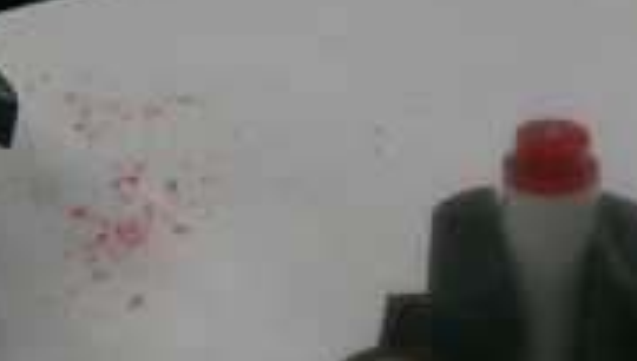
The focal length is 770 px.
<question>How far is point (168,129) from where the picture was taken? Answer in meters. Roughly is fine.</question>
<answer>Roughly 0.31 m.</answer>
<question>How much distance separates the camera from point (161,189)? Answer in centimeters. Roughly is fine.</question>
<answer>Its depth is about 28 cm.</answer>
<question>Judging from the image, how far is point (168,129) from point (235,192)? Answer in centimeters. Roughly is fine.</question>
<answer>Around 5 cm.</answer>
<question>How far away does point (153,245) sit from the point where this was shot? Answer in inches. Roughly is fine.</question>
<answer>Approximately 10 in.</answer>
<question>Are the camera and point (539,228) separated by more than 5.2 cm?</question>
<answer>Yes</answer>
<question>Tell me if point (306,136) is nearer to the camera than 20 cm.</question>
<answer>No</answer>
